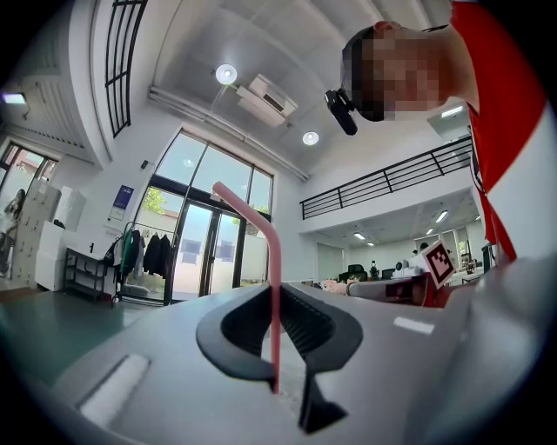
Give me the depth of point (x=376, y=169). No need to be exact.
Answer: 335 centimeters
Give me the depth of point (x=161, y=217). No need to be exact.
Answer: 232 centimeters
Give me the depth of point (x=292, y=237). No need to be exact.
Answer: 462 centimeters
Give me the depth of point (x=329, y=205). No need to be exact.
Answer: 440 centimeters
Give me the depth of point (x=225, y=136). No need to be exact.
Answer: 360 centimeters
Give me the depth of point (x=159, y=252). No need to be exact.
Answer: 182 centimeters
